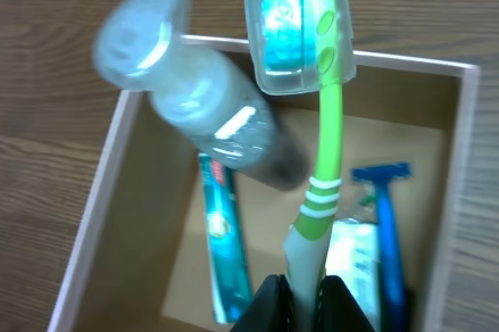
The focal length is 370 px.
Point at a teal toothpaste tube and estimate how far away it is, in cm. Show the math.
Pixel: (227, 262)
Edges: (207, 239), (241, 236)
Size in the image = √((241 − 207)² + (239 − 236)²) = 34 px
Actual size ≈ 2.5 cm
Depth = focal length × actual size ÷ size in the image = 370 × 2.5 ÷ 34 = 27.2 cm
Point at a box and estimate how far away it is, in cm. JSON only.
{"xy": [134, 315], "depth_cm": 25.4}
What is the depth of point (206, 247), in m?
0.290
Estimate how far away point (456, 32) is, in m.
0.280
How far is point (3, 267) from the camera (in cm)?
33.2
